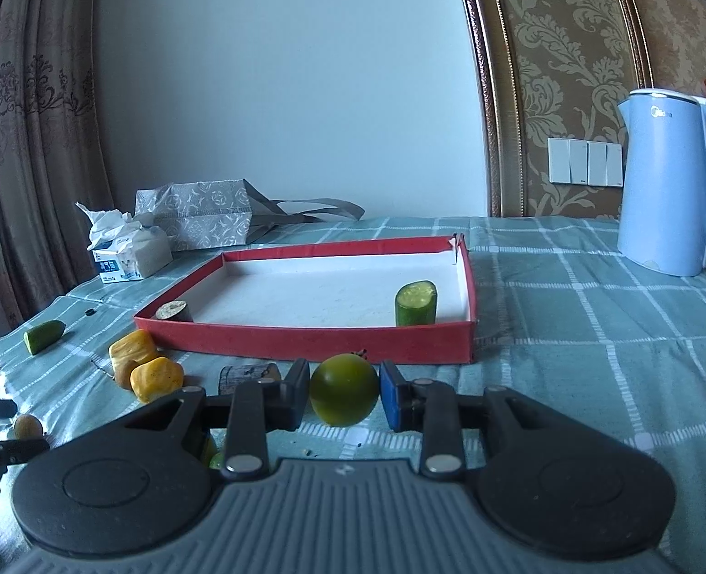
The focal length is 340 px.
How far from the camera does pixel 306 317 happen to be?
320 millimetres

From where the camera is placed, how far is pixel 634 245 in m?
0.331

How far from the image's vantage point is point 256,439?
64mm

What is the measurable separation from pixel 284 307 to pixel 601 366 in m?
0.296

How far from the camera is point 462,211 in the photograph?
2.382 feet

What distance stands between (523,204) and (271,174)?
1.991ft

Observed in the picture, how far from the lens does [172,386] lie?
8.87 inches

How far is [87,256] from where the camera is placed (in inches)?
34.37

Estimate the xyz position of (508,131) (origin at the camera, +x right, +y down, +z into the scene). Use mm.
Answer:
(295, -292, 548)

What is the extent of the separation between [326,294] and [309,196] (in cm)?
52.9

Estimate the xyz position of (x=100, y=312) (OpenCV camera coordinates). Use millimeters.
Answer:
(-368, 38, 395)

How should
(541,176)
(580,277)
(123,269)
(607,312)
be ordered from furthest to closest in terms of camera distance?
(541,176)
(123,269)
(580,277)
(607,312)

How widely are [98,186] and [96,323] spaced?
3.050 ft

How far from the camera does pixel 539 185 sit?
0.578m

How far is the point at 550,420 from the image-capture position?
2.62 inches

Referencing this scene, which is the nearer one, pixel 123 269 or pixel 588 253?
pixel 588 253

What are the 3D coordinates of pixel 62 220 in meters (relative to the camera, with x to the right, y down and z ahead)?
(-0.926, -0.211, 0.776)

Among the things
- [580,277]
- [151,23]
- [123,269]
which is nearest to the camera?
[580,277]

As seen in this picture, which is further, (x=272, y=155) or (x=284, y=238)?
(x=272, y=155)

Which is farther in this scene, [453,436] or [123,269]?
[123,269]

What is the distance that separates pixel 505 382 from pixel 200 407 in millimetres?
193

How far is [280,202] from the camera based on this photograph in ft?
2.087

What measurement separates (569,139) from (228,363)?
2.212 feet
